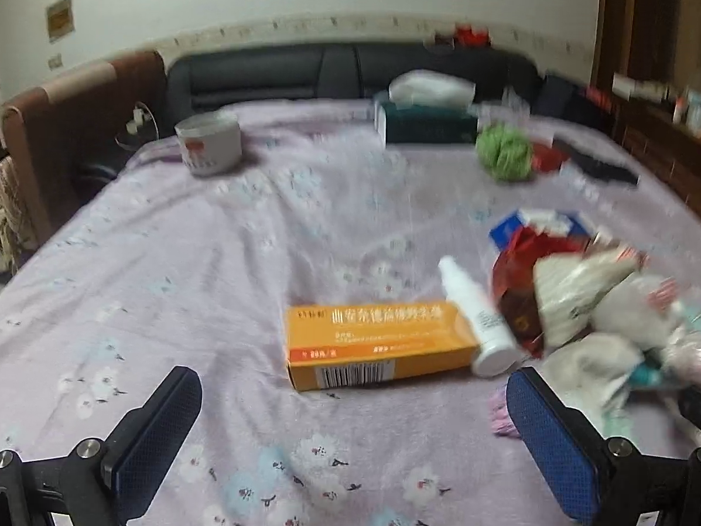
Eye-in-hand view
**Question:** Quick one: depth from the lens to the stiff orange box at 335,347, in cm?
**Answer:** Close to 18.9cm.

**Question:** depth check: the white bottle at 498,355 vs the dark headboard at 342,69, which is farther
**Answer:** I'd go with the dark headboard.

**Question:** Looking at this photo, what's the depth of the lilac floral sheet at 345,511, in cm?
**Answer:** Looks like 14.1cm.

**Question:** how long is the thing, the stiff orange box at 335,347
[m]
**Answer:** I'd say 0.104m.

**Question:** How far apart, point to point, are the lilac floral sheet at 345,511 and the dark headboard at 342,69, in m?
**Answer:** Around 1.561m, point to point.

